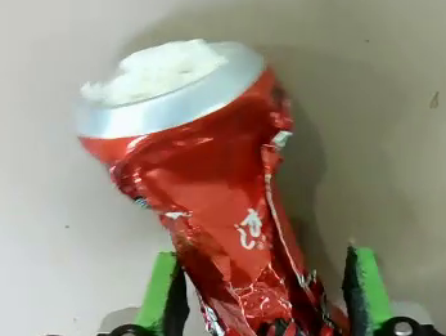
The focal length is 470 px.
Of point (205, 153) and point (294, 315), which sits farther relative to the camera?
point (294, 315)

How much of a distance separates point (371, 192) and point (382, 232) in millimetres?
18

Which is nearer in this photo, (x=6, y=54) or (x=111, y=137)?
(x=111, y=137)

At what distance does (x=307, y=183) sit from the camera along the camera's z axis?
15.7cm

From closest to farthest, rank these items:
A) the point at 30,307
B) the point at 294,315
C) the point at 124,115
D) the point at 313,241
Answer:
the point at 124,115
the point at 294,315
the point at 313,241
the point at 30,307

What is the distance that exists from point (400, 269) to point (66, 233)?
0.13m

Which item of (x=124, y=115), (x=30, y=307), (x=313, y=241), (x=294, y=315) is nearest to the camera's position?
(x=124, y=115)

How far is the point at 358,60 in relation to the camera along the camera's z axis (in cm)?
13.7

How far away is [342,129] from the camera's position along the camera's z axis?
5.80 inches

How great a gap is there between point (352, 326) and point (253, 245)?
0.137ft

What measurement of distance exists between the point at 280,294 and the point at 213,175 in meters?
0.04

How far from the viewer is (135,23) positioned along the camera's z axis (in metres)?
0.14

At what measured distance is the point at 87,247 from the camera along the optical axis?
7.11 inches

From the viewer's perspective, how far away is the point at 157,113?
10.4 centimetres

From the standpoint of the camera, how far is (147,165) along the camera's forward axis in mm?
109

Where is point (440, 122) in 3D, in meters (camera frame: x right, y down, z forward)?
(0.072, -0.015, 0.142)

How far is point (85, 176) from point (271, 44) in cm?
8.2

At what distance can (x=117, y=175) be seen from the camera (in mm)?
112

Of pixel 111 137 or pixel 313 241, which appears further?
pixel 313 241

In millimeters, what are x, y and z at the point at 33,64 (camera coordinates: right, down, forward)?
(-65, -35, 149)

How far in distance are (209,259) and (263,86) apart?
4.8cm

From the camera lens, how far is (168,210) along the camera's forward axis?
11.5cm

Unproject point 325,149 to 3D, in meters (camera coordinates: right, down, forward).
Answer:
(0.034, -0.006, 0.151)
